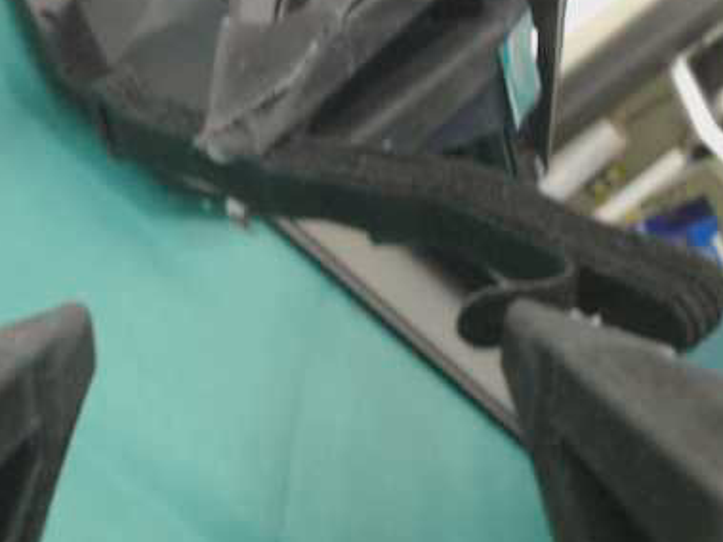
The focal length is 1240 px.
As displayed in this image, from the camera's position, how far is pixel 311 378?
2.138 feet

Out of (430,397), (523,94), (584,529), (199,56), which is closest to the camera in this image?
(584,529)

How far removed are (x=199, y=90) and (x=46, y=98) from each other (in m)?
0.078

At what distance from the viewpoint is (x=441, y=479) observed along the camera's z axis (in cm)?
68.6

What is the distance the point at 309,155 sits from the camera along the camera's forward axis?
17.4cm

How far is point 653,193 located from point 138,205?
77.05 inches

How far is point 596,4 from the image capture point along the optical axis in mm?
2656

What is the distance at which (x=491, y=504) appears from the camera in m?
0.712

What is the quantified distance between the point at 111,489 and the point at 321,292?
25.7 cm

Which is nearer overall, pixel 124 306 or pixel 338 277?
pixel 124 306

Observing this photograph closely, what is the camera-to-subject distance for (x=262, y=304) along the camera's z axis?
0.660m

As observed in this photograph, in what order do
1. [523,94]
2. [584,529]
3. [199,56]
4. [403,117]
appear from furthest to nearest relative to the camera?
[199,56], [523,94], [403,117], [584,529]

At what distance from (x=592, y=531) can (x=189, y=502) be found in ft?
1.328

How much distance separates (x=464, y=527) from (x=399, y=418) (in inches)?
2.74

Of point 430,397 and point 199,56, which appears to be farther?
point 430,397

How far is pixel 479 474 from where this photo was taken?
72.6 centimetres

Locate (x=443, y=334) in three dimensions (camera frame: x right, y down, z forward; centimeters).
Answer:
(5.3, 4.1, 80.0)

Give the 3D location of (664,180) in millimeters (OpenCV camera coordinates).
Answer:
(587, -175, 2434)

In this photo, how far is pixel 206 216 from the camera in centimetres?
67.5

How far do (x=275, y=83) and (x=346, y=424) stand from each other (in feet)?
1.593

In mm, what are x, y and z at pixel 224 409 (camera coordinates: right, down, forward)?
(-64, 64, 575)

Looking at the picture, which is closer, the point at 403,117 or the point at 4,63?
the point at 403,117

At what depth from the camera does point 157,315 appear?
58.2cm
